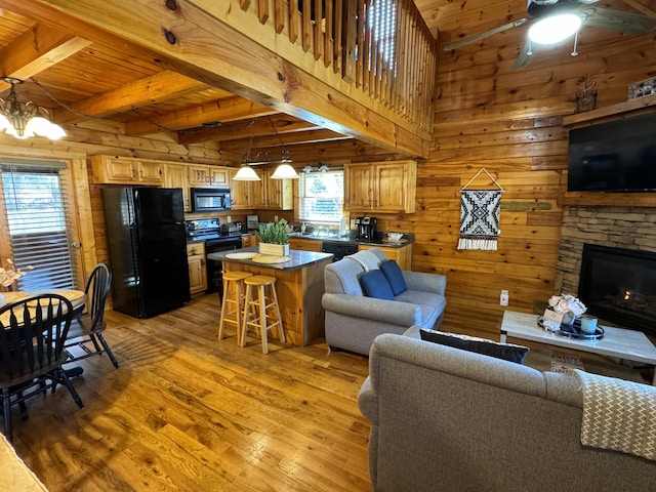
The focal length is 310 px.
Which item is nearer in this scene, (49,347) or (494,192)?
(49,347)

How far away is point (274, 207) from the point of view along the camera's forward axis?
5.81 m

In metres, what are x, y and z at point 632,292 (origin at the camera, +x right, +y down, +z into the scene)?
(2.97, 0.45, 3.00)

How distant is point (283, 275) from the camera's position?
337 centimetres

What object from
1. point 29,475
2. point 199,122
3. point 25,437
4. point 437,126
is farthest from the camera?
point 437,126

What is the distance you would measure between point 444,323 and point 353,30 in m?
3.58

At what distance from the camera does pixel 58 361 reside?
2.24 m

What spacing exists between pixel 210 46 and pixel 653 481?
2.35 m

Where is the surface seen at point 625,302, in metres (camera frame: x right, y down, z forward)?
(2.94, 0.56, 3.05)

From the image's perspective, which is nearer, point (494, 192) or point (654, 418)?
point (654, 418)

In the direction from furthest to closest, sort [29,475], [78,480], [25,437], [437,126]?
[437,126] > [25,437] > [78,480] > [29,475]

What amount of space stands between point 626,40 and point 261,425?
5.01m

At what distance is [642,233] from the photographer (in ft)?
9.53

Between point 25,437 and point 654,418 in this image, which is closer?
point 654,418

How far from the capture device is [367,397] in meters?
1.54

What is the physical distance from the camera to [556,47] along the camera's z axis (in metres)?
3.53

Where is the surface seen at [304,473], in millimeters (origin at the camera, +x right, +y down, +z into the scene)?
(-135, 1324, 1801)

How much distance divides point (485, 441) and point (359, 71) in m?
2.43

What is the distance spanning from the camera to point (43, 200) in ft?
12.1

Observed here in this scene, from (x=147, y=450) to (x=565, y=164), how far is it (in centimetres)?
479

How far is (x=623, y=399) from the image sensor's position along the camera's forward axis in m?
1.07

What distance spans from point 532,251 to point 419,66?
8.63 ft

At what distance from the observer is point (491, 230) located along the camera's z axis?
13.3 ft
